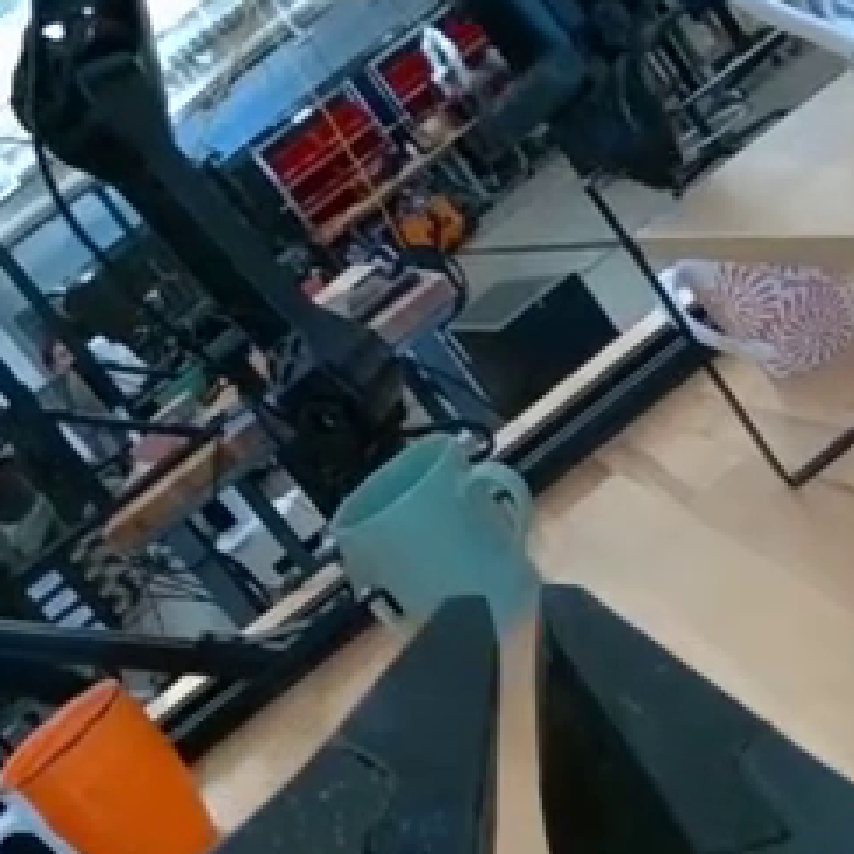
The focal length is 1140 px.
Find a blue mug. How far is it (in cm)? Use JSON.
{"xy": [428, 526], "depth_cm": 60.8}
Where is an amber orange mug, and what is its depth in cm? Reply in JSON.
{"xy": [96, 778], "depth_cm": 59.7}
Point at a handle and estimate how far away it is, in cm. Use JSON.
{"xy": [834, 36], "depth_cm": 46.5}
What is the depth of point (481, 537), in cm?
61.7
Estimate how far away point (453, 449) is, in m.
0.623
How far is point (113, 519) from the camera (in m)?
2.182
